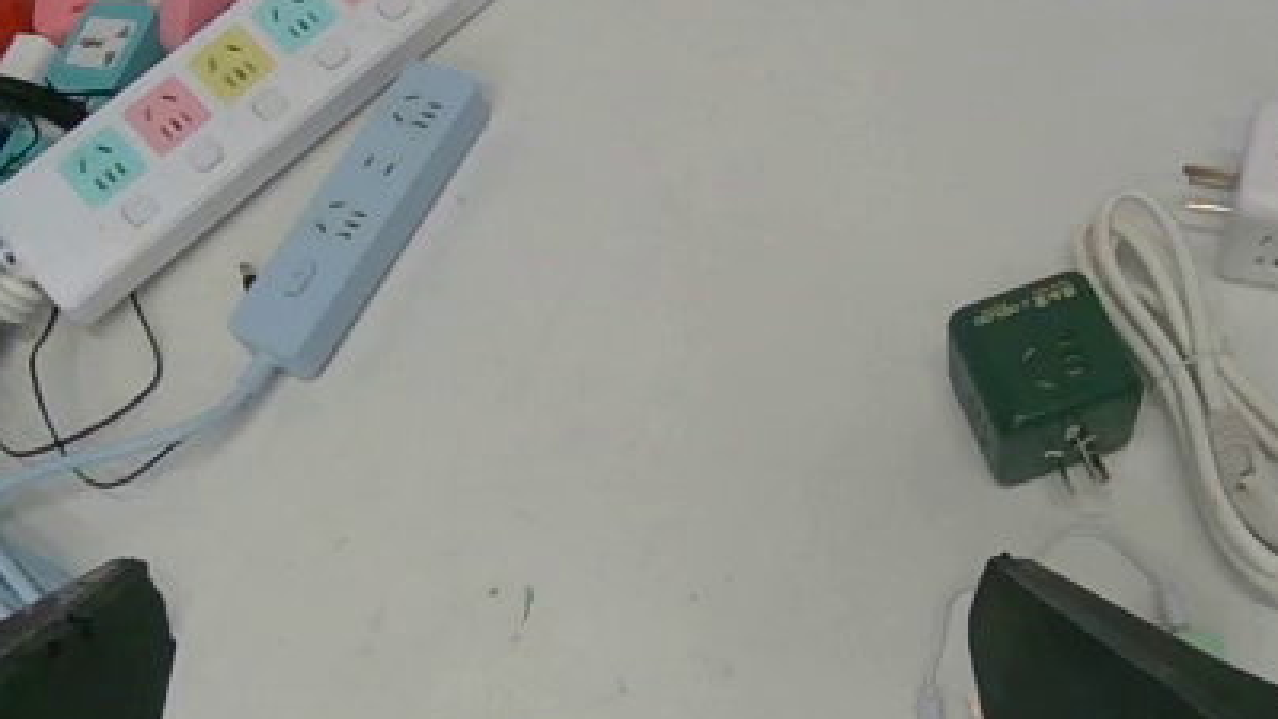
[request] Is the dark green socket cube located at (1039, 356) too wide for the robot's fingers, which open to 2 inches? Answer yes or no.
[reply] yes
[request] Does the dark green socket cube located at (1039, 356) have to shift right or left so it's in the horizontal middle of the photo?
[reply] left
